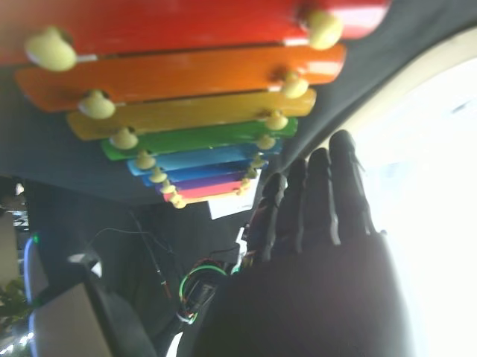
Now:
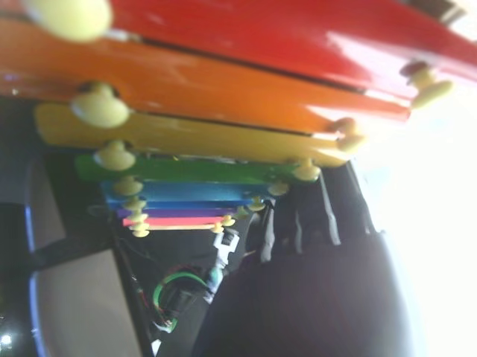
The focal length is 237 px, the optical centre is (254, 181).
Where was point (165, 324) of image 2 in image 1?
[187, 316]
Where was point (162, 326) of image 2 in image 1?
[184, 317]
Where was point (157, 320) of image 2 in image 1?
[180, 312]
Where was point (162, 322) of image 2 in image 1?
[185, 314]
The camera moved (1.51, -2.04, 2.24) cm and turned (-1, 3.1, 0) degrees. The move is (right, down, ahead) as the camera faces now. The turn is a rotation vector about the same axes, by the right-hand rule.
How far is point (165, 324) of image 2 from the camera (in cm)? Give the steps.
In image 1: (187, 316)
Lens distortion: too large to triangulate
Depth by eye ≈ 60.2 cm
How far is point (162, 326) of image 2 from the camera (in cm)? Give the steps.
In image 1: (184, 317)
Lens distortion: too large to triangulate
Depth by eye ≈ 60.3 cm
